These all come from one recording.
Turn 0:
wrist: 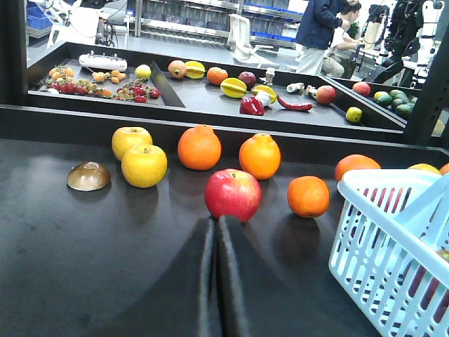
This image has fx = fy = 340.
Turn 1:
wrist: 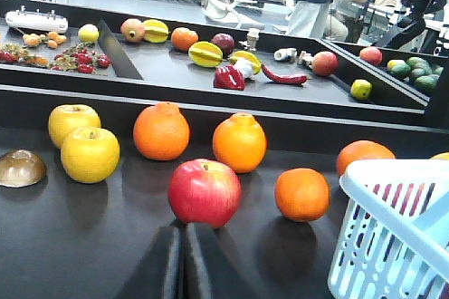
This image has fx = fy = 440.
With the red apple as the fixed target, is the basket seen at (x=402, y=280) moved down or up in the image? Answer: up
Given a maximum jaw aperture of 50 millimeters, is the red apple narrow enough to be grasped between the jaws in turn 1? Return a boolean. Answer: false
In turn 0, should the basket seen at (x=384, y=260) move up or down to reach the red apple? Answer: up
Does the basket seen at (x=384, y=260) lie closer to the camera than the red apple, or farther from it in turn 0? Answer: closer
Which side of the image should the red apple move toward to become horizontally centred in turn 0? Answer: left
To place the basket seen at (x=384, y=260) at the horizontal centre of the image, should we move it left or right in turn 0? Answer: left
